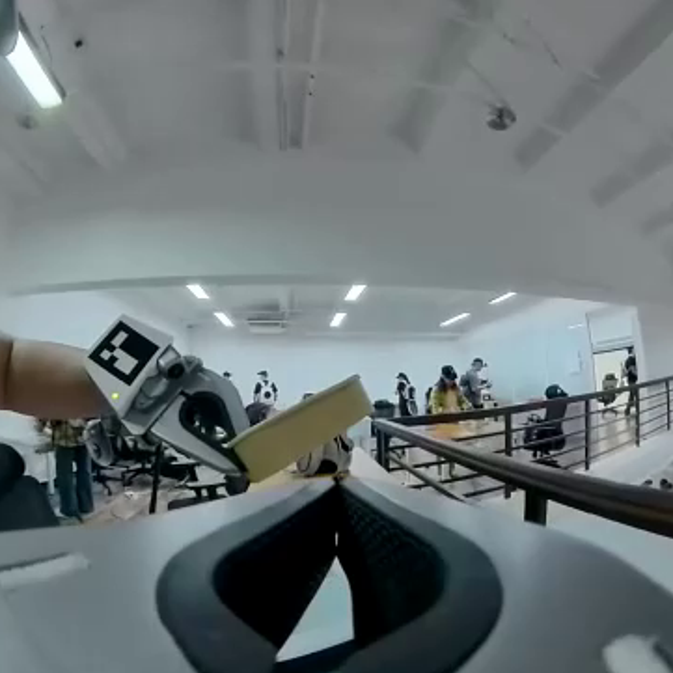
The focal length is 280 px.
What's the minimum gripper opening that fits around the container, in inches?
1.9
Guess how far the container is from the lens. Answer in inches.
10.5
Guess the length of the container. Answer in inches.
5.7
